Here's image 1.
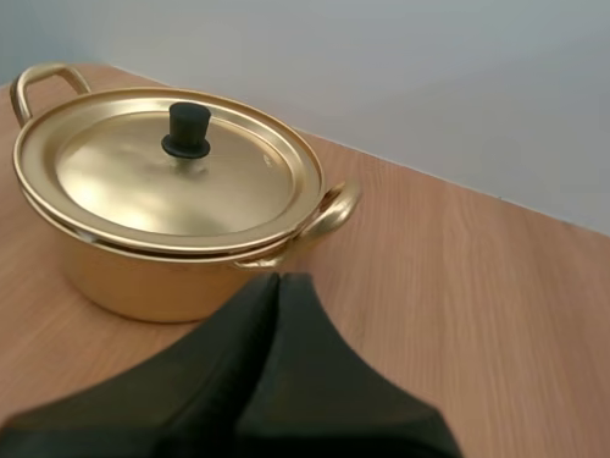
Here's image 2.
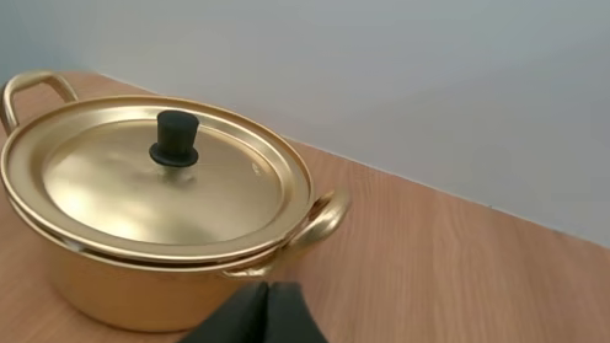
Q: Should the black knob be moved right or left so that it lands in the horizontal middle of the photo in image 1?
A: right
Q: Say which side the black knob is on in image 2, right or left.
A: left
